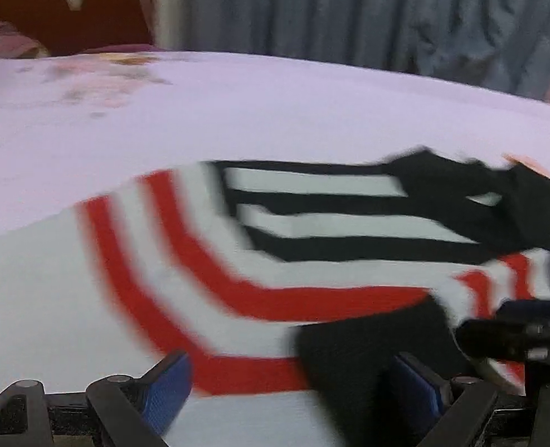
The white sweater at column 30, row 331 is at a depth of 6.3 in.
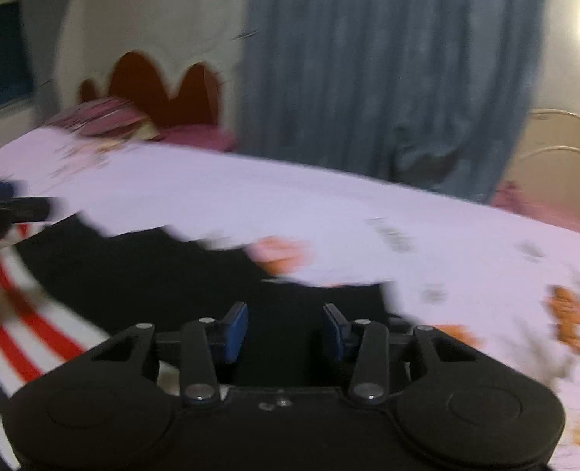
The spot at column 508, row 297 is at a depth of 9.2 in.
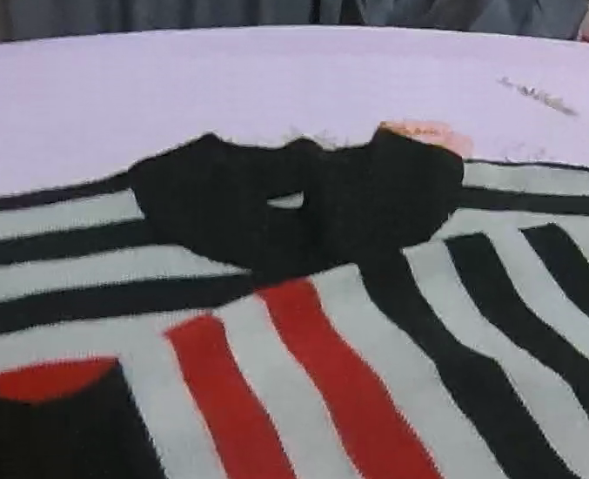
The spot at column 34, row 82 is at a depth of 16.5 in.
